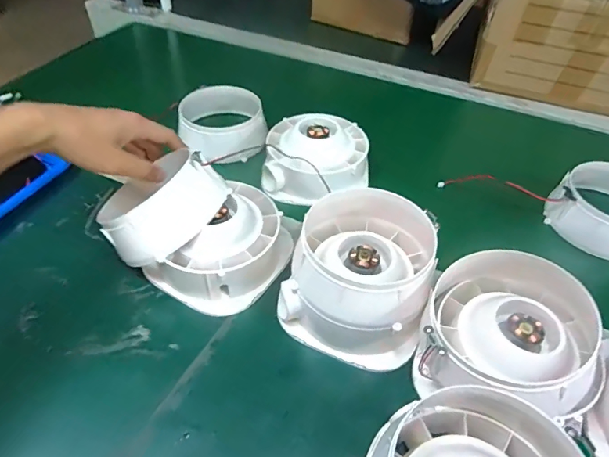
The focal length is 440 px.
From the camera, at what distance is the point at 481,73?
2.331 feet

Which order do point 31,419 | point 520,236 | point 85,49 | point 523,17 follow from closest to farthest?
1. point 31,419
2. point 523,17
3. point 520,236
4. point 85,49

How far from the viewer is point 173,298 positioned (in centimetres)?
42.8

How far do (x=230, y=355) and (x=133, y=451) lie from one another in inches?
4.05

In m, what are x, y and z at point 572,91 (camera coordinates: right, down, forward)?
(0.421, -0.214, 0.685)

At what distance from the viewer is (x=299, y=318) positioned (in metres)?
0.406

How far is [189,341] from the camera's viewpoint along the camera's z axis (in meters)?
0.397

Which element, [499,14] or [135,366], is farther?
[499,14]

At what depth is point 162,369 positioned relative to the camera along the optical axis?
0.378 m

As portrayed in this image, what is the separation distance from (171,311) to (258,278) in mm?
90

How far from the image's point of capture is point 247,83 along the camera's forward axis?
106.9cm

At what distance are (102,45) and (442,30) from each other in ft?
2.197

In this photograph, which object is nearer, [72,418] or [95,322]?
[72,418]

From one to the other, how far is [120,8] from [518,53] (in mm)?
800

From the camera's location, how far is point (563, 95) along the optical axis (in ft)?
2.266

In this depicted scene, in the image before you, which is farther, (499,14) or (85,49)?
(85,49)

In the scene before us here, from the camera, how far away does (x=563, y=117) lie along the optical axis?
687 mm

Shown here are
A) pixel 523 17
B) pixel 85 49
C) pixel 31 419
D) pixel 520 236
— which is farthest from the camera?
pixel 85 49

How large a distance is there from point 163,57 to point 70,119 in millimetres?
742

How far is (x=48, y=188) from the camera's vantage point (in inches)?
20.31

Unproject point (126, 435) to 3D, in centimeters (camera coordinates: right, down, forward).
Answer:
(-13.7, 16.0, 33.7)

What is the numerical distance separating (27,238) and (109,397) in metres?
0.224

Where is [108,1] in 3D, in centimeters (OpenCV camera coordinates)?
(-42.8, -49.5, 95.3)
